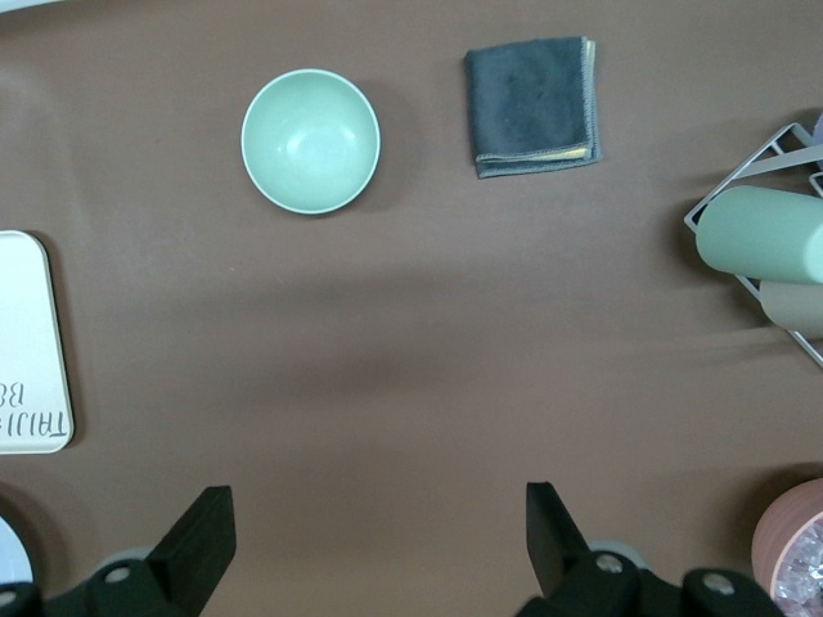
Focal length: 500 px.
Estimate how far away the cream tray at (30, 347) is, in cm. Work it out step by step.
Real size ≈ 26.1 cm
Opposite edges: (37, 239), (37, 454)
Size in pixels = 454 - 239 = 215 px
Distance = focal length * real size / size in pixels = 500 * 26.1 / 215 = 60.7 cm
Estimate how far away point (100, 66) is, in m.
0.539
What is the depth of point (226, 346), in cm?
56.8
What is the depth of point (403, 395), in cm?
55.6
